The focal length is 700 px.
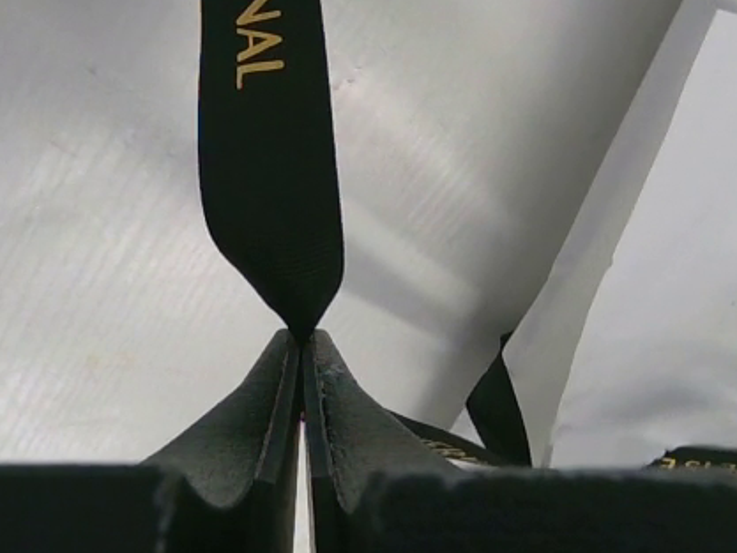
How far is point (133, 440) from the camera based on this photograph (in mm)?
260

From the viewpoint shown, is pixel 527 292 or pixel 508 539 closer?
pixel 508 539

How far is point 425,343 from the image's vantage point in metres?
0.281

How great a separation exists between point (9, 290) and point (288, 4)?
14.1 cm

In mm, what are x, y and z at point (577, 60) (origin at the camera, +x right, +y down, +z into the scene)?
(69, -72, 236)

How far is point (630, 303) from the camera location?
0.265 meters

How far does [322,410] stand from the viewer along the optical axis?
9.7 centimetres

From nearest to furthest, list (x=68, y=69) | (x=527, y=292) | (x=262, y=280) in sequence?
(x=262, y=280), (x=68, y=69), (x=527, y=292)

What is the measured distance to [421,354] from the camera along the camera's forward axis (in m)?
0.283

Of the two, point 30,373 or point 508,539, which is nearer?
point 508,539

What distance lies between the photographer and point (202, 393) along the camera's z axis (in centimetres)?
25.8

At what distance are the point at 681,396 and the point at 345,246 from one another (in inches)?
6.51

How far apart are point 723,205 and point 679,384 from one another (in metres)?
0.086

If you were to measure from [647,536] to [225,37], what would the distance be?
0.398 ft

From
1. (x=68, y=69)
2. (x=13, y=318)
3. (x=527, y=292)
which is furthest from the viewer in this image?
(x=527, y=292)

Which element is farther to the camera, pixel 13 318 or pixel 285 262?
pixel 13 318

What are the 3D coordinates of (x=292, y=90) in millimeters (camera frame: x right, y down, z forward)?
(-15, -36, 132)

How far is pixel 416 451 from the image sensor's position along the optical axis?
0.084m

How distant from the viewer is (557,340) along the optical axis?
25.9cm

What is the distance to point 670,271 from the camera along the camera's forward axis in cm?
26.1

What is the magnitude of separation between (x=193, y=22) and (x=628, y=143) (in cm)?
14.6

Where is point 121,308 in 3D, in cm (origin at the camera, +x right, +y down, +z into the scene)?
(-8.4, 1.1, 22.9)

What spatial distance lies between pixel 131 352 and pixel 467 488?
22.5cm
